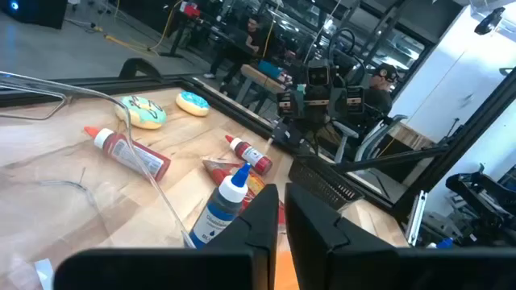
If a printer prints this photo starting from its bottom edge, which of the red-capped bottle seen at [246, 152] or the small blue-capped bottle seen at [222, 208] gets printed first?

the small blue-capped bottle

If the camera faces along -z, as in OpenGL, which would have the larger z coordinate, the red-capped bottle seen at [246, 152] or the blue cap seen at [239, 178]?

the blue cap

For the red-capped bottle seen at [246, 152] to have a smaller x coordinate than the white cap seen at [106, 132], which way must the x-axis increase across the image: left or right?

left

If the arm must grab whichever item is horizontally nearer the right edge of the image, which does it take, the blue cap seen at [239, 178] or the white cap seen at [106, 132]?

the blue cap

If a radar at the camera scanned the scene, which of the blue cap seen at [239, 178] or the red-capped bottle seen at [246, 152] would give the shorter echo delay?

the blue cap

